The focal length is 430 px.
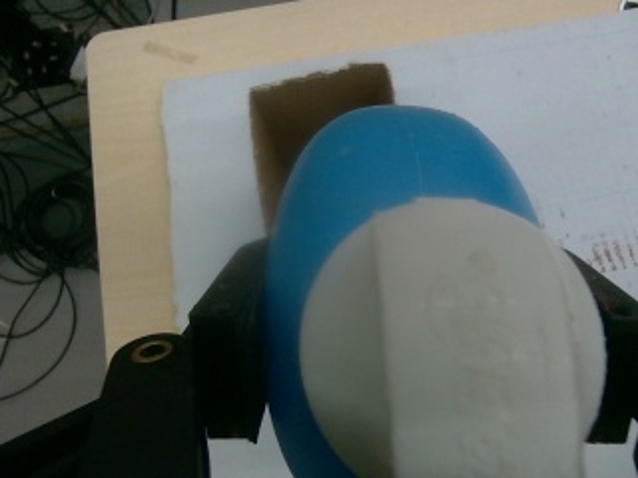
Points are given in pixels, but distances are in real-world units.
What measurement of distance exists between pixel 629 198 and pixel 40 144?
1.412m

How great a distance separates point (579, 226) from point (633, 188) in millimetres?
71

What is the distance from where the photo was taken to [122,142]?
50.5 centimetres

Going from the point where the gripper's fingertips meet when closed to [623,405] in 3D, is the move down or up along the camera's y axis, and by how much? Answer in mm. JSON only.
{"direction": "down", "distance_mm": 22}

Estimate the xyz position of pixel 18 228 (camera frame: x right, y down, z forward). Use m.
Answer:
(-0.809, -0.030, 1.243)

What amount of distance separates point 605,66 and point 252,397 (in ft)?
1.757

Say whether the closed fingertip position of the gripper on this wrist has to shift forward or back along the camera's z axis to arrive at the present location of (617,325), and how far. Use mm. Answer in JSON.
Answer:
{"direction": "back", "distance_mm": 44}

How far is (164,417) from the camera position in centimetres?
5.9

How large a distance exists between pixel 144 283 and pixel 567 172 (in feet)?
1.503

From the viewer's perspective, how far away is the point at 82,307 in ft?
3.902

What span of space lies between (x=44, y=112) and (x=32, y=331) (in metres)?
0.611

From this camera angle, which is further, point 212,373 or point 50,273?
point 50,273

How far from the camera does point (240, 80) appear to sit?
1.617 ft

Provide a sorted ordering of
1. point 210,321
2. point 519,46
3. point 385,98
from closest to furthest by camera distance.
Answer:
point 210,321 → point 385,98 → point 519,46

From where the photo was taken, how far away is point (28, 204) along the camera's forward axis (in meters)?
1.251

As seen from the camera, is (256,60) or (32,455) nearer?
(32,455)

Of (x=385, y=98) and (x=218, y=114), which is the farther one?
(x=218, y=114)

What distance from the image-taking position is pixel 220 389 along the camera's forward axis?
2.98 inches

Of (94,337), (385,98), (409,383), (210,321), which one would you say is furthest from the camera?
(94,337)

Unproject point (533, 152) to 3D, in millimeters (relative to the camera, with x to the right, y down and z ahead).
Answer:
(225, -91, 436)

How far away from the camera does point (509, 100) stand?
44.8 centimetres

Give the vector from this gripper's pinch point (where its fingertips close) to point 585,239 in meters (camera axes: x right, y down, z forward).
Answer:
(0.251, -0.007, 0.304)

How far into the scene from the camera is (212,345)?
0.242 feet

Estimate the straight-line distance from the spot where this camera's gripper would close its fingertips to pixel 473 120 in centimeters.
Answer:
39.0

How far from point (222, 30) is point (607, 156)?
0.450 m

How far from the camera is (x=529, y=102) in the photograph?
1.460ft

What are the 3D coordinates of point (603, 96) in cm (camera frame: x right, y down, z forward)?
(30.6, -15.4, 43.9)
